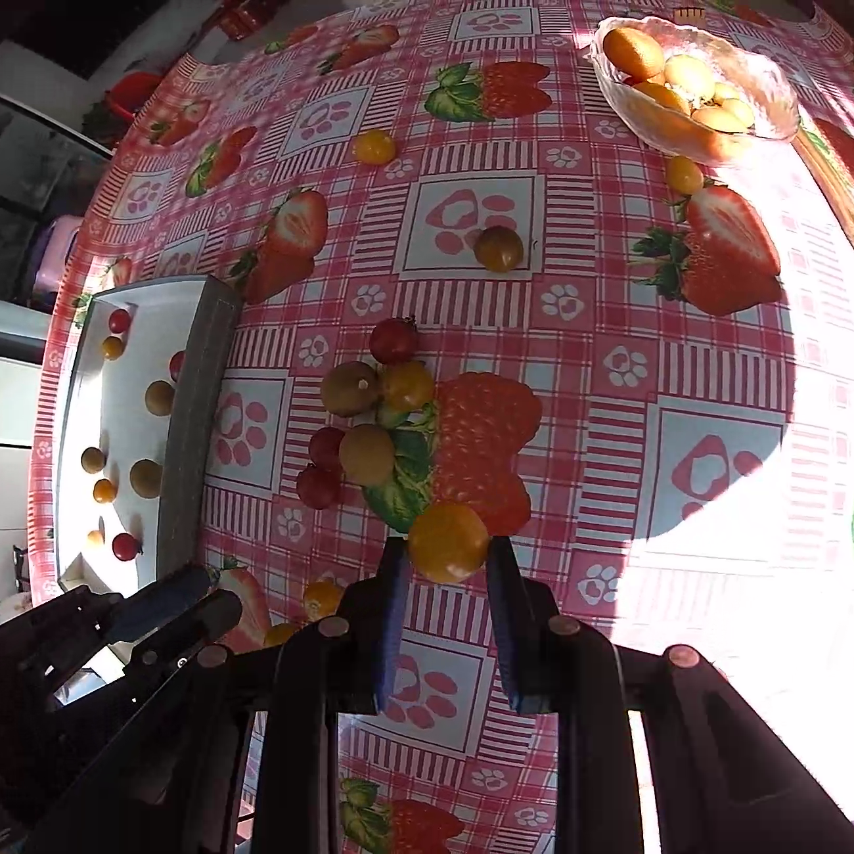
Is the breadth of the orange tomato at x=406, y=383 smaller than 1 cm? No
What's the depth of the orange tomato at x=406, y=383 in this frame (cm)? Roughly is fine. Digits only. 17
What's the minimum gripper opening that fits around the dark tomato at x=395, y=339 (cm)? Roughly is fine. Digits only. 2
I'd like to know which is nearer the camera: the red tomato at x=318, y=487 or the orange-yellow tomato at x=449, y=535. orange-yellow tomato
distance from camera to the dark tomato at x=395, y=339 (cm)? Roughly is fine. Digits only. 17
